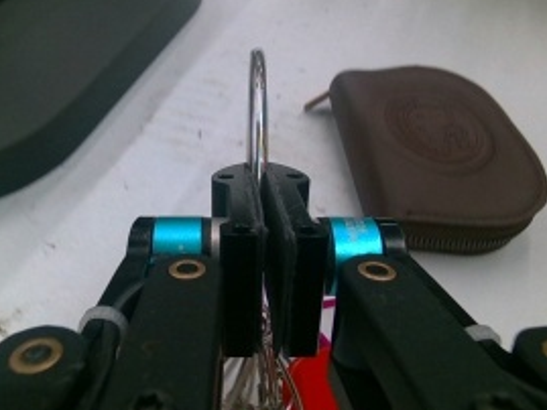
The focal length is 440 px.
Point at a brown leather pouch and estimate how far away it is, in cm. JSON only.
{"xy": [450, 177], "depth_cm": 20.0}
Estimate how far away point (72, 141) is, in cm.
23.1
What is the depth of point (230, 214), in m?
0.091
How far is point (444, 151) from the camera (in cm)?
21.0
